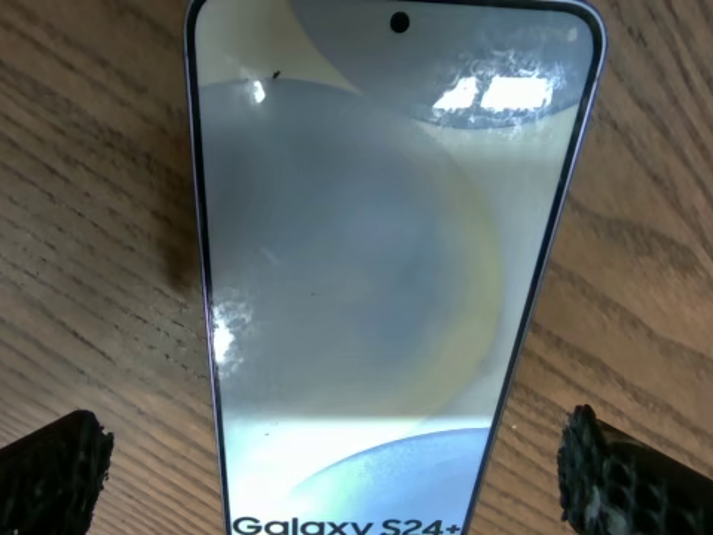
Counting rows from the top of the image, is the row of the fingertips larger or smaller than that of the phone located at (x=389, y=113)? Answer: Larger
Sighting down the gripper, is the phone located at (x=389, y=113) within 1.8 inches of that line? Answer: No
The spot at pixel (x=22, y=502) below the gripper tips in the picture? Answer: Yes
